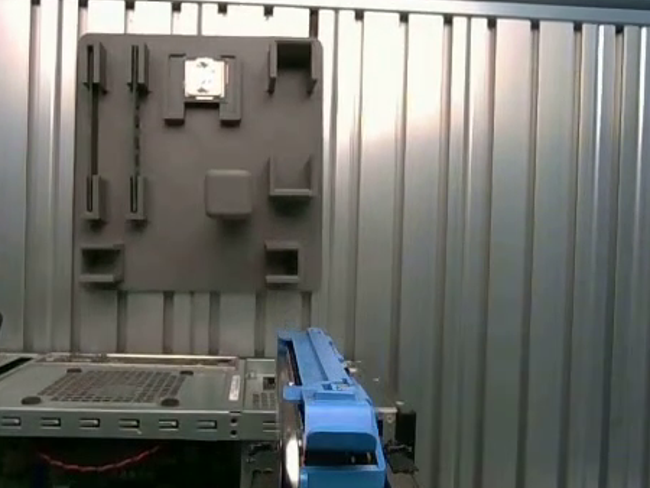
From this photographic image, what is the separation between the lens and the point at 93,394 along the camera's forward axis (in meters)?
0.338

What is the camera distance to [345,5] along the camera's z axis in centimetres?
50.9

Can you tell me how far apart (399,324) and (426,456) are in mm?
122

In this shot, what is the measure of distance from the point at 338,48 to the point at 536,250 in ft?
0.826

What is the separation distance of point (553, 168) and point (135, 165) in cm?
36.8

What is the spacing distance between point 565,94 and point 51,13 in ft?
1.501

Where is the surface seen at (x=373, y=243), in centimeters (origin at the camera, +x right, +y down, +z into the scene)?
(4.2, 0.0, 50.8)

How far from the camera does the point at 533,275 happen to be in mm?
525

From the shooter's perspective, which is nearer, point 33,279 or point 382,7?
point 33,279

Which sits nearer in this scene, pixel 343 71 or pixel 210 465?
pixel 210 465

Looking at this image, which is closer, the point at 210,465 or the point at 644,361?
the point at 210,465

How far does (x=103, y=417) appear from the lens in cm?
31.1

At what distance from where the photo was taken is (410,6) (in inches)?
20.31

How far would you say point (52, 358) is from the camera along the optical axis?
1.451 ft

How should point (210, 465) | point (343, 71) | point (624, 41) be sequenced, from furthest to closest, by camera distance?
point (624, 41)
point (343, 71)
point (210, 465)

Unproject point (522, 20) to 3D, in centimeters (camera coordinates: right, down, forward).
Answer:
(17.6, -20.0, 52.9)

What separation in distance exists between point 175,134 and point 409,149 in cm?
20.4

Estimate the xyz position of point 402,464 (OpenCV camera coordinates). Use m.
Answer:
(0.019, 0.055, 0.142)

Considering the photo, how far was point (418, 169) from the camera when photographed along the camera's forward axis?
20.24 inches

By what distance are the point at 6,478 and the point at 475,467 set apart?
0.406 m

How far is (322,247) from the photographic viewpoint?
1.636 ft

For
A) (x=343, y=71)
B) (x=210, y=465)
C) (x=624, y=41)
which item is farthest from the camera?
(x=624, y=41)

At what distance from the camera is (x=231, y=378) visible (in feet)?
1.310
